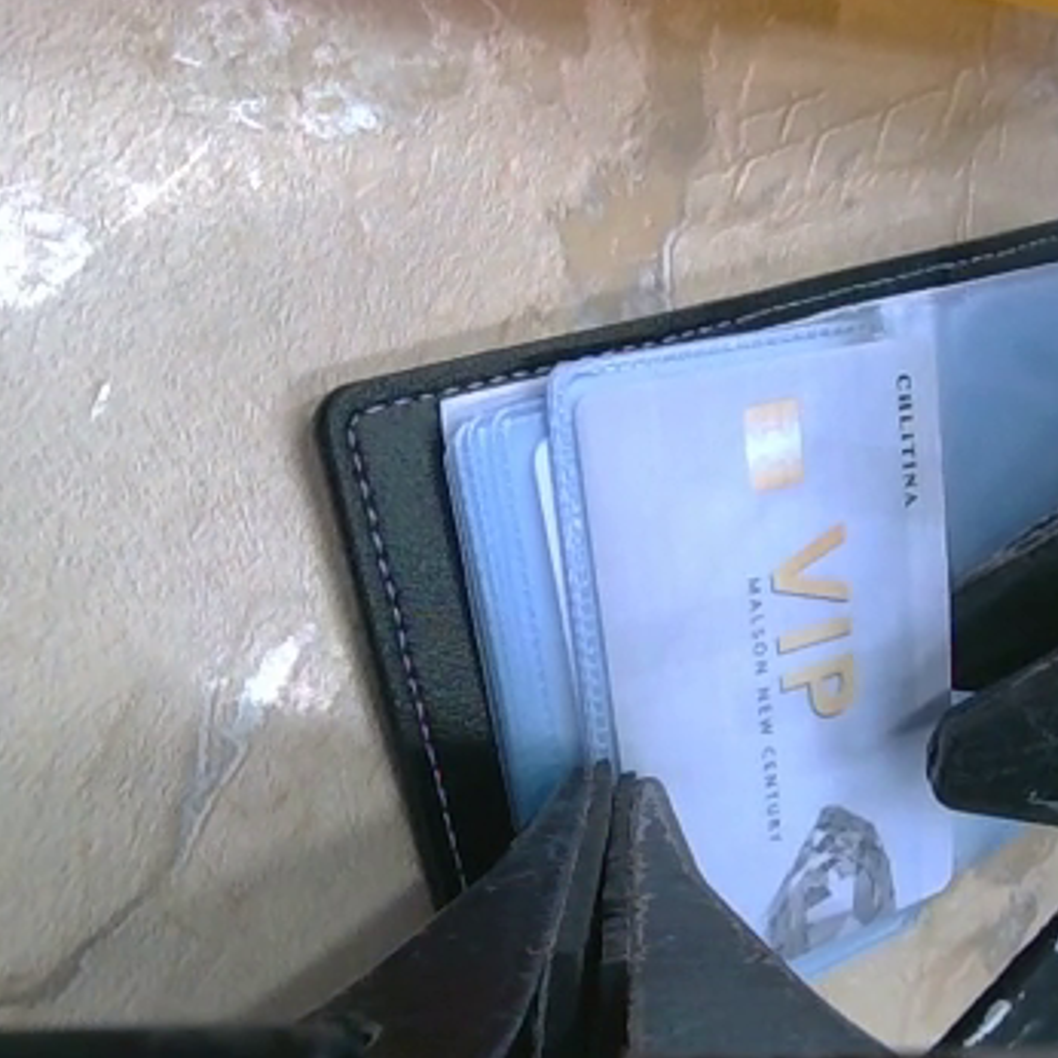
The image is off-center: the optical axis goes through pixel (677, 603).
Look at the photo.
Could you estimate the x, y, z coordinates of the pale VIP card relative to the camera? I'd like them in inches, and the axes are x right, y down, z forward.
0.4, -0.6, 6.1
